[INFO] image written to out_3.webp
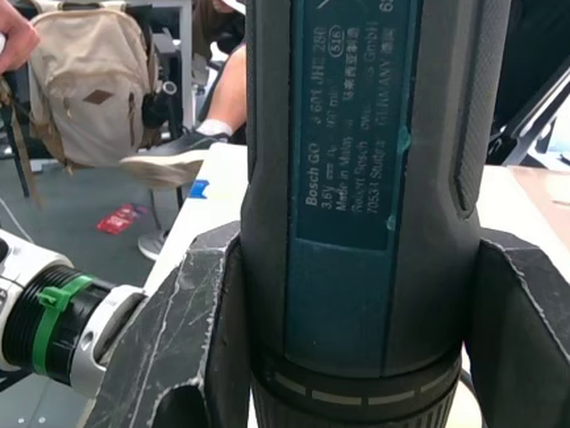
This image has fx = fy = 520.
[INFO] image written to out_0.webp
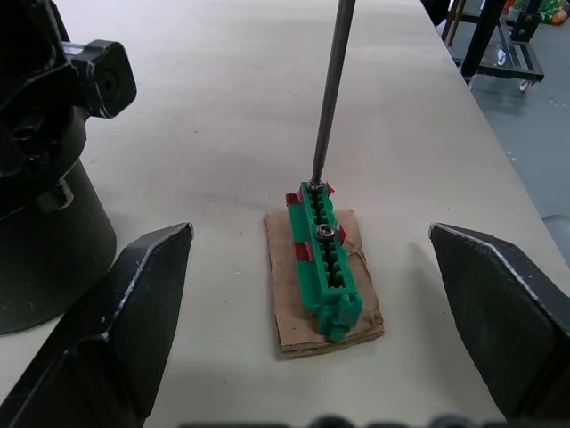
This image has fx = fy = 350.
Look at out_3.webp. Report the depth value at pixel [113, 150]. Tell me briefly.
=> The distance between the lens and pixel [113, 150] is 1.34 m.
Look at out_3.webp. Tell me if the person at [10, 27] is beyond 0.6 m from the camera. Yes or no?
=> yes
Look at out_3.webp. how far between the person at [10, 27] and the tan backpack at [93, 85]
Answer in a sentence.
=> Taking depth into account, the person at [10, 27] and the tan backpack at [93, 85] are 0.50 m apart.
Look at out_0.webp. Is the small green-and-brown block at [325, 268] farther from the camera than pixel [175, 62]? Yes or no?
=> no
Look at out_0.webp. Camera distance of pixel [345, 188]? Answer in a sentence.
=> The estimated depth of pixel [345, 188] from the camera is 0.13 m.
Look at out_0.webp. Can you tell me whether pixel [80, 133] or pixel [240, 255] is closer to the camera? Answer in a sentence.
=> Looking at pixel [80, 133] and pixel [240, 255], the camera sits closer to pixel [80, 133].
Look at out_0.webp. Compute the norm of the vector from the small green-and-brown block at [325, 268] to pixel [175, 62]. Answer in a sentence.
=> In the real scene, the small green-and-brown block at [325, 268] and pixel [175, 62] are separated by 0.17 m, point to point.
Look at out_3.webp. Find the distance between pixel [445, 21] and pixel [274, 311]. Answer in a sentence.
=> The vector from pixel [445, 21] to pixel [274, 311] has a length of 0.05 m.
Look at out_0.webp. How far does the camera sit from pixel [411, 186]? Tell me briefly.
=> The depth of pixel [411, 186] is 0.13 m.
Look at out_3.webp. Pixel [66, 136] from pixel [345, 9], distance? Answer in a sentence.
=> A string stretched from pixel [66, 136] to pixel [345, 9] would measure 1.37 m.
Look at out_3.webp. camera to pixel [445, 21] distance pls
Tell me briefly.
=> The distance from the camera to pixel [445, 21] is 0.06 m.
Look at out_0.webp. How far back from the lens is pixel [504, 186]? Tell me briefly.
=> Pixel [504, 186] sits 0.13 m from the camera.
